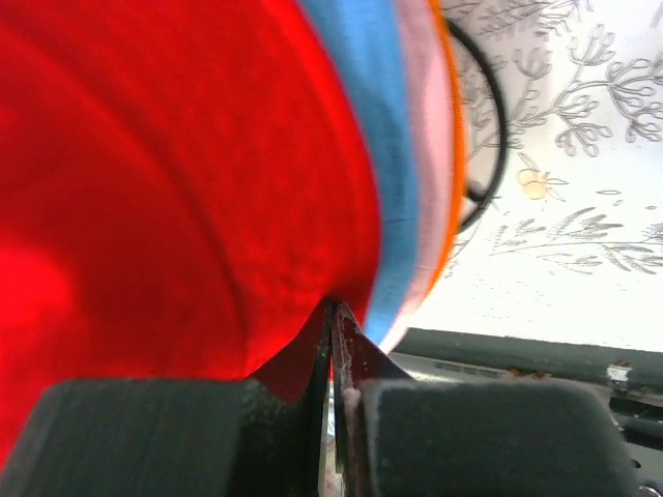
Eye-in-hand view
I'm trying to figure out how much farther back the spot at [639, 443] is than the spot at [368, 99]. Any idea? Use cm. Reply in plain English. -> My estimate is 9.1 cm.
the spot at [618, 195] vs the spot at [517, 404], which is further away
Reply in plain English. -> The spot at [618, 195], it's more distant.
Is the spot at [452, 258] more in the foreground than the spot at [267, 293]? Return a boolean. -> False
